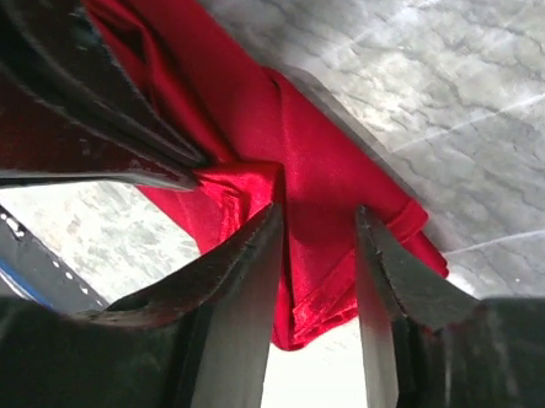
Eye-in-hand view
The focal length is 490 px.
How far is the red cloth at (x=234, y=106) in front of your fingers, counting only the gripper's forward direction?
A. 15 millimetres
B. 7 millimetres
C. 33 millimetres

C. 33 millimetres

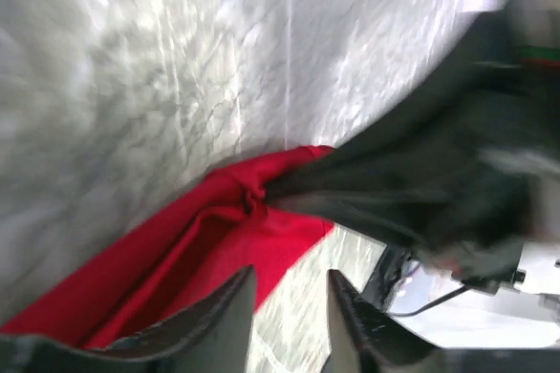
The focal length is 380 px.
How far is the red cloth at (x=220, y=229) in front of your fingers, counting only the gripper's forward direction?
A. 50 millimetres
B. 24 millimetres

B. 24 millimetres

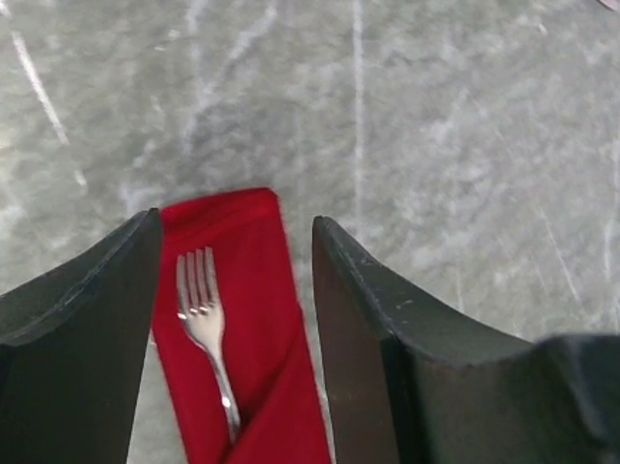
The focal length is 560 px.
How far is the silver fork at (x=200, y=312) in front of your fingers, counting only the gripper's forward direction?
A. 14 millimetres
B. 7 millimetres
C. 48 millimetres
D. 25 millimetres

C. 48 millimetres

